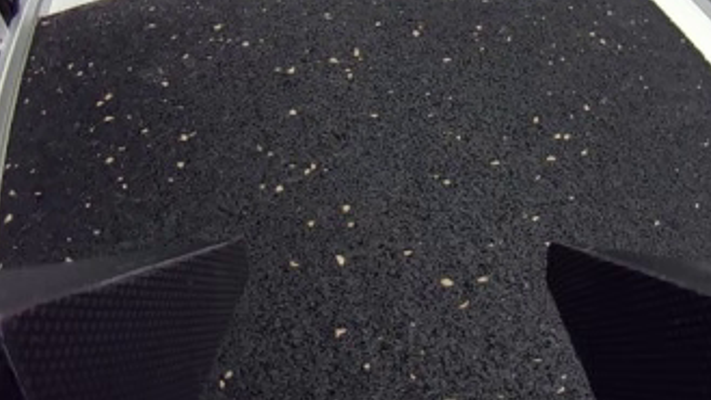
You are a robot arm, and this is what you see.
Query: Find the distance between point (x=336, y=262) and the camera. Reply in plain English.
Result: From where the picture was taken, point (x=336, y=262) is about 27.2 cm away.
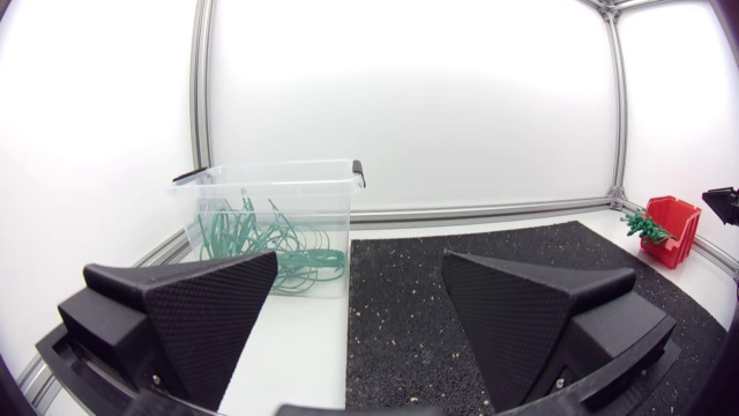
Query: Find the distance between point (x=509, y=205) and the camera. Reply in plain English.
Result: From where the picture was taken, point (x=509, y=205) is about 62.0 cm away.
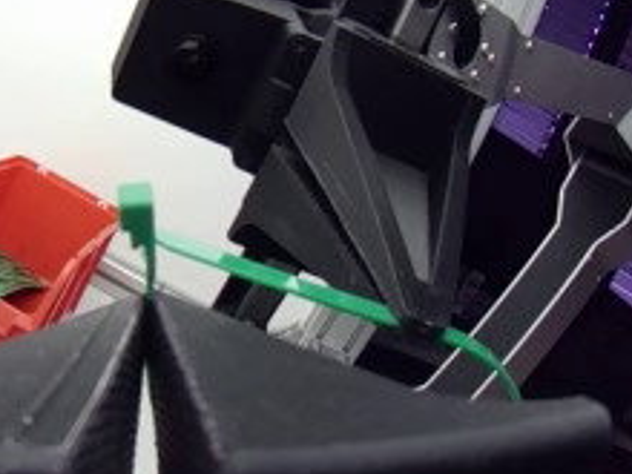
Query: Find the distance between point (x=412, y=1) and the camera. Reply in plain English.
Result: From where the picture was taken, point (x=412, y=1) is about 17.2 cm away.
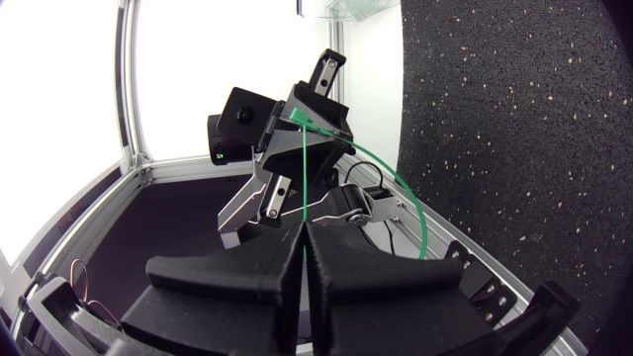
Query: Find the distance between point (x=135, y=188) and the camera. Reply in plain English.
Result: From where the picture was taken, point (x=135, y=188) is about 60.4 cm away.
